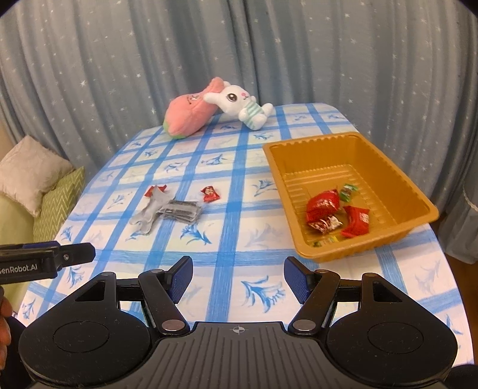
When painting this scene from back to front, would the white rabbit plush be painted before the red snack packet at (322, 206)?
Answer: yes
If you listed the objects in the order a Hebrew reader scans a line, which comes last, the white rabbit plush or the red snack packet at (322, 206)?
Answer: the white rabbit plush
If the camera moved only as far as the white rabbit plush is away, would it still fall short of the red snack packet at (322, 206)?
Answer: no
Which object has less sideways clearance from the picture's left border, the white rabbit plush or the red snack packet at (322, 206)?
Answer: the white rabbit plush
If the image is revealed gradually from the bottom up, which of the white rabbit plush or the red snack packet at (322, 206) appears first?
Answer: the red snack packet
